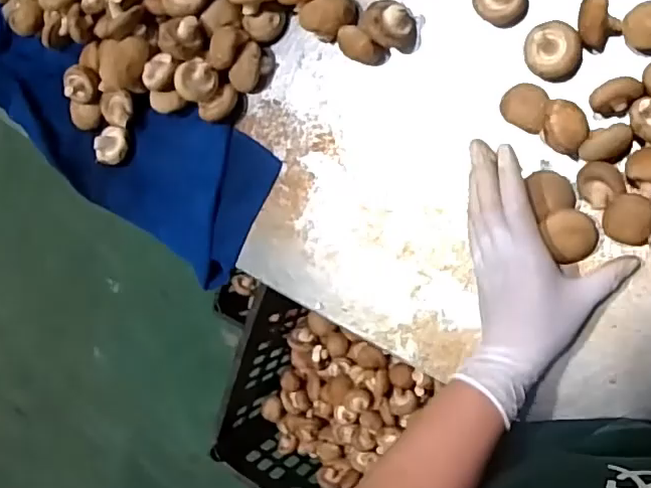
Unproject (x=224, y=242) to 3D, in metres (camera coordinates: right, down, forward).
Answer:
(-0.098, -0.003, 0.594)

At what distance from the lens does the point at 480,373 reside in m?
0.415

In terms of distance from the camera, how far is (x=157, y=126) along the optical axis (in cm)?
62.0

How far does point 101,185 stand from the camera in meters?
0.663

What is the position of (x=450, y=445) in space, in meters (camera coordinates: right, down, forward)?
(0.078, 0.131, 0.382)

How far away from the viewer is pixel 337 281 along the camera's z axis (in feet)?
1.776

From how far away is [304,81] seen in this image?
0.544m

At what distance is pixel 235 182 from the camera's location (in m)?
0.580

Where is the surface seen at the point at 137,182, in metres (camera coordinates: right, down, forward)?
(-0.203, -0.068, 0.636)

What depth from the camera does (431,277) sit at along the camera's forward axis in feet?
1.639

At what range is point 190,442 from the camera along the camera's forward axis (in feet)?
5.575

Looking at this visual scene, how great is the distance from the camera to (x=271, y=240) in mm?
569
